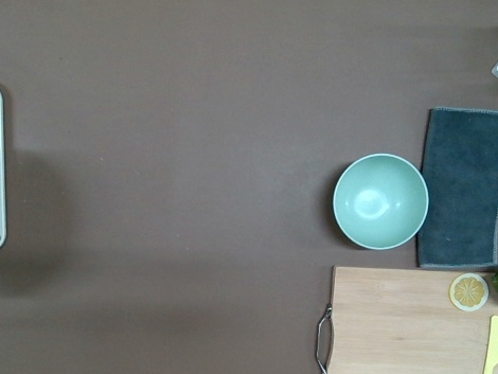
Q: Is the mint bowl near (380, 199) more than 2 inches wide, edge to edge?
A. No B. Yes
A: B
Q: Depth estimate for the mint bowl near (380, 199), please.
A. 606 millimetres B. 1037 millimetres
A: A
